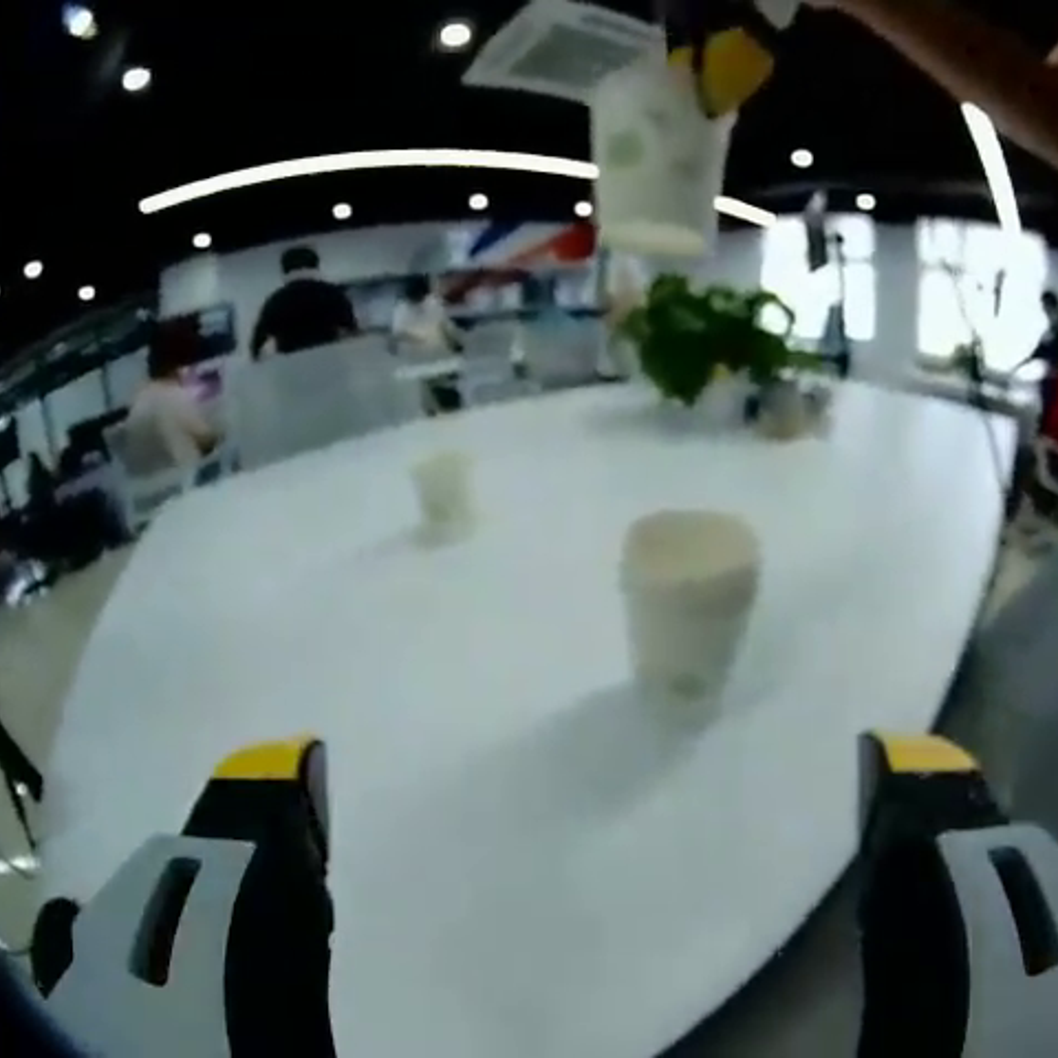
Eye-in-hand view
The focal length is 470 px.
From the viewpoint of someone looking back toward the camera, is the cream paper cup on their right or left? Left
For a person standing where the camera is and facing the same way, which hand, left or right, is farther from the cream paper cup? Left
